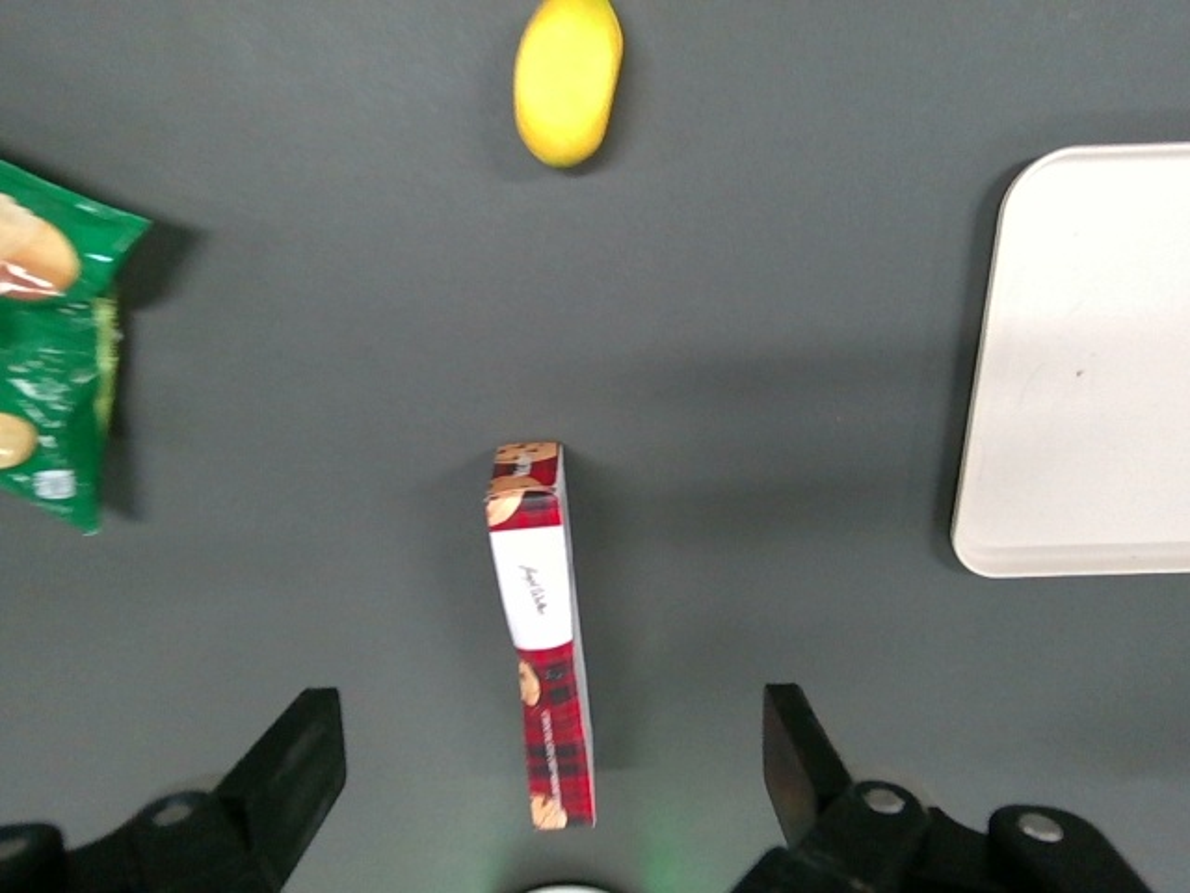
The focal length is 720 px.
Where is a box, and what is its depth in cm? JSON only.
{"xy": [542, 629], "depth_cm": 38.9}
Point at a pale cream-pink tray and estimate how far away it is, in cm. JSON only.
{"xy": [1088, 363], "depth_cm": 42.4}
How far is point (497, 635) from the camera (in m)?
0.492
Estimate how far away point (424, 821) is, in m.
0.549
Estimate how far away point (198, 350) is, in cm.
42.0
